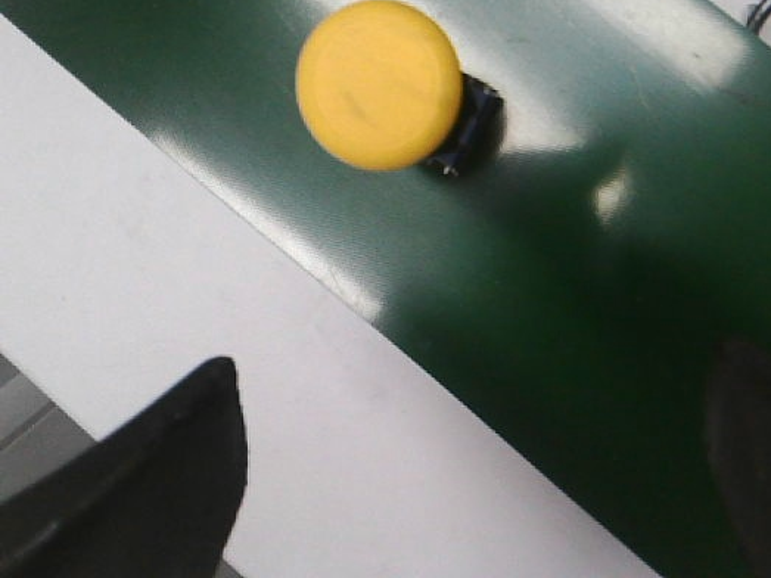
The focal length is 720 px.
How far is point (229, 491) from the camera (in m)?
0.10
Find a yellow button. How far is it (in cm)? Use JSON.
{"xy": [378, 80], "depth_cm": 16.2}
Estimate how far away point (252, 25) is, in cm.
24.0
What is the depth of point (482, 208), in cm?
23.3
